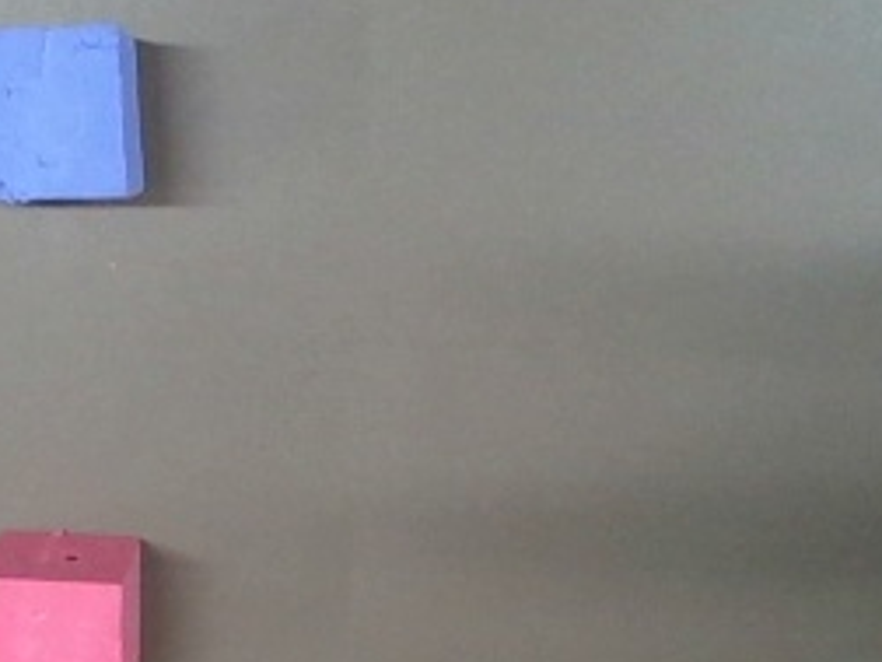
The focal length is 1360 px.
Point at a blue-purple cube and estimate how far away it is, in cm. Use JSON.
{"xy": [43, 99], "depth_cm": 47.5}
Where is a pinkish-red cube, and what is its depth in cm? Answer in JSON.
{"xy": [50, 590], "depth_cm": 51.8}
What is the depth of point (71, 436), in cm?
56.4
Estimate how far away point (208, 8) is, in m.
0.521
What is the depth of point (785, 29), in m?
0.515
